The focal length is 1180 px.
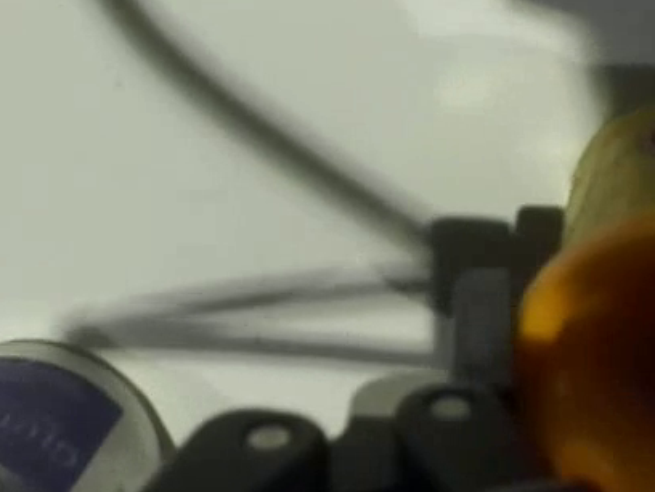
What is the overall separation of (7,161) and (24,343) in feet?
0.124

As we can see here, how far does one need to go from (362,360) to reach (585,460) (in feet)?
0.255

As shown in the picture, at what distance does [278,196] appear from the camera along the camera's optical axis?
21.3 cm

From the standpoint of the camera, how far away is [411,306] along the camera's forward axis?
8.53 inches

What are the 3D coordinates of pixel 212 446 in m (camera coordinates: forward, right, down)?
(0.119, -0.011, 0.020)

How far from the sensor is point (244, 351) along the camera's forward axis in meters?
0.229

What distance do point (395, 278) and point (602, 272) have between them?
0.074 metres

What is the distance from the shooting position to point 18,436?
0.701 ft

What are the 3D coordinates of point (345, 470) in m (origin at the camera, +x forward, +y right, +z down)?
(0.123, 0.002, 0.023)

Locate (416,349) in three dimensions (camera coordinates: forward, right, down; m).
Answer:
(0.220, 0.017, 0.019)

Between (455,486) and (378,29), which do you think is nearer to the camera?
(455,486)

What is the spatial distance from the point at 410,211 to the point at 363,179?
10mm

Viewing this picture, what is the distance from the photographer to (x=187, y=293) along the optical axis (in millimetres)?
227

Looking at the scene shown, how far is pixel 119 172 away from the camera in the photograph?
0.717 ft

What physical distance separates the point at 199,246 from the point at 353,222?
1.18 inches

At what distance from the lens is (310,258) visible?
0.217 metres

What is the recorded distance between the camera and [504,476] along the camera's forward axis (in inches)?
4.41

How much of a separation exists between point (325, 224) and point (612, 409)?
0.079 metres

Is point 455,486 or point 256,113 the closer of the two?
point 455,486

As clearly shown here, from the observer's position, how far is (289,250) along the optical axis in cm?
21.8
